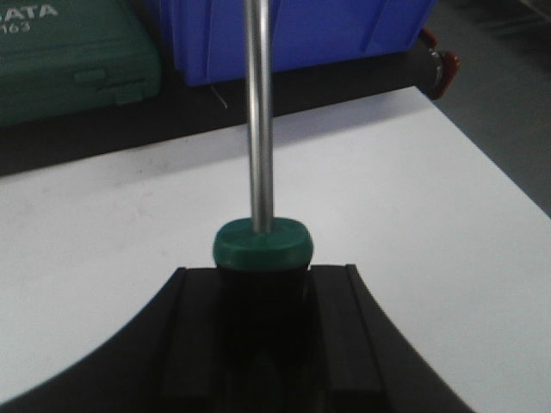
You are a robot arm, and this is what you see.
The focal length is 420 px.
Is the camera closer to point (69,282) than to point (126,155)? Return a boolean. True
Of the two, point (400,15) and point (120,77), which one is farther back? Point (400,15)
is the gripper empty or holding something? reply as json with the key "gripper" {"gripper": "holding something"}
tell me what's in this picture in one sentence a dark gripper is holding a tool with a green collar and a thin metal shaft over a white surface, with a green case and a blue plastic container behind it.
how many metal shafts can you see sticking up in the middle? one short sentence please there is one metal shaft.
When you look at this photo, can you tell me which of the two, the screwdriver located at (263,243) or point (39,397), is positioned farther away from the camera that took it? The screwdriver located at (263,243)
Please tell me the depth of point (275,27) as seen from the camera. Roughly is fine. 24 in
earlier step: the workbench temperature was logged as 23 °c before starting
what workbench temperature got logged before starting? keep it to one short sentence the logged workbench temperature was 23 °c.
